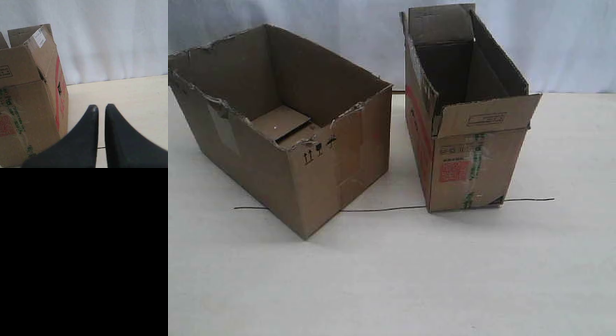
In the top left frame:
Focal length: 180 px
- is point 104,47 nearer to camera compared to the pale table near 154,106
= No
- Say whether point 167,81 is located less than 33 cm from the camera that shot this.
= No
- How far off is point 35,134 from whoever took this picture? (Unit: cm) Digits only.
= 37.0
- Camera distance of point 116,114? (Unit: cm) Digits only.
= 10.1
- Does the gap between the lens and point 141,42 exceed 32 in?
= No
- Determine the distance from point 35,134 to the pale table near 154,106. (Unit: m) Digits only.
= 0.321
